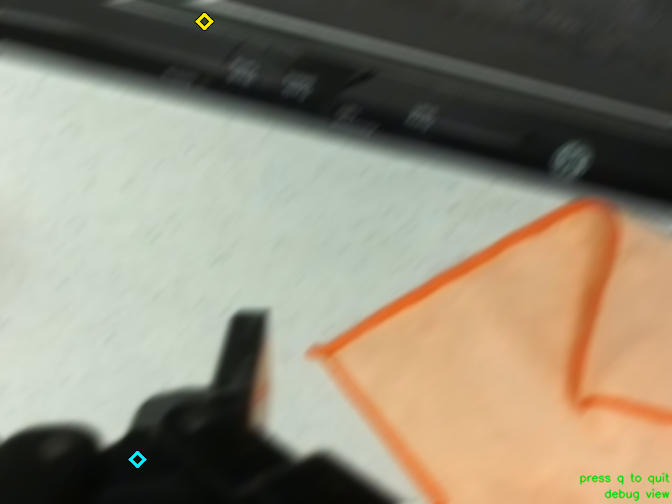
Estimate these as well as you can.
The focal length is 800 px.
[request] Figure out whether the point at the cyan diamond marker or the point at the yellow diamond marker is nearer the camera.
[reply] the point at the cyan diamond marker
